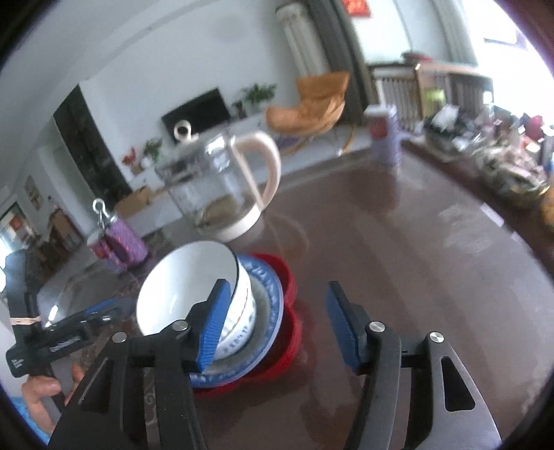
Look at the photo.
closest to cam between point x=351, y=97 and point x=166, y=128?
Point x=351, y=97 is closer to the camera.

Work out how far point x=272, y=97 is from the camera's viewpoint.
It's roughly 236 centimeters from the lens.

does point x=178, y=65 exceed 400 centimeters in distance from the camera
no

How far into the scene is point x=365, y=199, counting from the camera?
Estimated at 35 centimeters.

